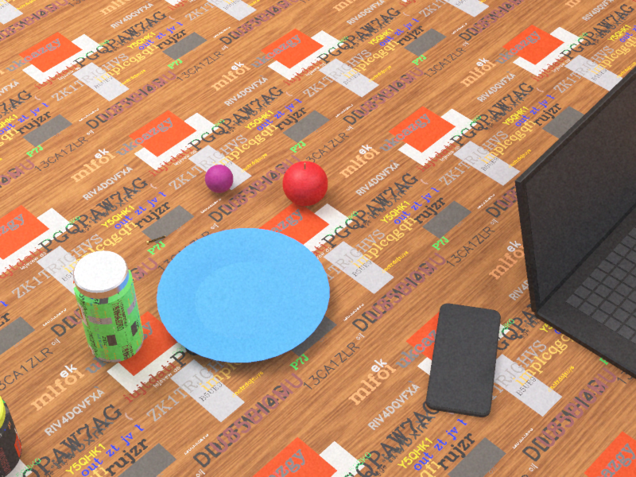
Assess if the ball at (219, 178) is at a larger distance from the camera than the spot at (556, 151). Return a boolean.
true
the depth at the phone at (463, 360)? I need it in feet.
around 4.7 ft
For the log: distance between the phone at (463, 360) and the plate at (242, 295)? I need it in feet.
around 1.0 ft
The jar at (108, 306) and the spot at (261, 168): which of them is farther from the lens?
the spot at (261, 168)
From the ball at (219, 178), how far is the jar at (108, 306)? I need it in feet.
around 1.0 ft
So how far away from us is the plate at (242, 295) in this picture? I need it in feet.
around 4.9 ft
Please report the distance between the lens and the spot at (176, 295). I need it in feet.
around 4.9 ft
